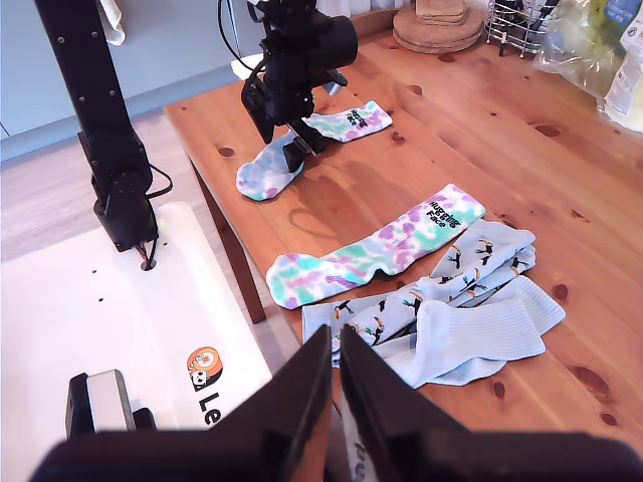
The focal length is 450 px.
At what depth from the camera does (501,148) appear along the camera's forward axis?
2.334ft

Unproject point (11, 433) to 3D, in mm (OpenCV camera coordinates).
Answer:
(-316, 189, 451)

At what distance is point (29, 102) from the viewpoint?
1.82 meters

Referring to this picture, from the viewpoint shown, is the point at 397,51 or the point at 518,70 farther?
the point at 397,51

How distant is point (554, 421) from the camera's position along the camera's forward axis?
0.44 metres

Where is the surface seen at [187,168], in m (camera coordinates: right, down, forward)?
(-0.585, -0.313, 1.891)

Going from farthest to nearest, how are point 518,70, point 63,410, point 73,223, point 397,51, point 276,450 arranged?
point 73,223
point 397,51
point 518,70
point 63,410
point 276,450

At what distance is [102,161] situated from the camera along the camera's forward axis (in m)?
0.50

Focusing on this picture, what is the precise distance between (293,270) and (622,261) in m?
0.40

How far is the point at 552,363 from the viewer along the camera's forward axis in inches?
18.82

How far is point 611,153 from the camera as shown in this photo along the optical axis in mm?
686

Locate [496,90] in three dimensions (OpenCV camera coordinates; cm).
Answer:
(30.1, -27.3, 81.6)

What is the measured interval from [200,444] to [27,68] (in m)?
2.15

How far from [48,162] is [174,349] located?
1.84 metres

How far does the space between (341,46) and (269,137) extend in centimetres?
19.4

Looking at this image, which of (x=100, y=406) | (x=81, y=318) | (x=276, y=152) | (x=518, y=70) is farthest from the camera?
(x=518, y=70)

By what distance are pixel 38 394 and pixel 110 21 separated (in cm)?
167.4

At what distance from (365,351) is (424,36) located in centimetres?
92.6

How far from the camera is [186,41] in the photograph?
1.96 meters

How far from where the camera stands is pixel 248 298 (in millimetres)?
1243

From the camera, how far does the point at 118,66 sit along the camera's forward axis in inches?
74.59

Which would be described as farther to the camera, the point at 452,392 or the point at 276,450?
the point at 452,392

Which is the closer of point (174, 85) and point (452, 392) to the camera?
point (452, 392)
